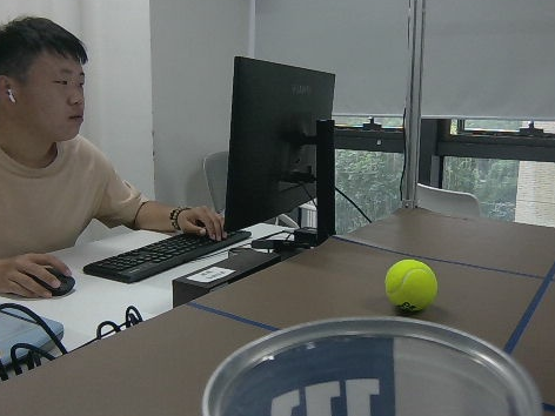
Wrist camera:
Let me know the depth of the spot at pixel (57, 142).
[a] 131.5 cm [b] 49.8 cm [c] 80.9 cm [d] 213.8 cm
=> [a] 131.5 cm
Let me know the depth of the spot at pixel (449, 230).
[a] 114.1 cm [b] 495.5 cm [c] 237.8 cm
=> [a] 114.1 cm
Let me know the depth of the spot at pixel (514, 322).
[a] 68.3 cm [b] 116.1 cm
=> [a] 68.3 cm
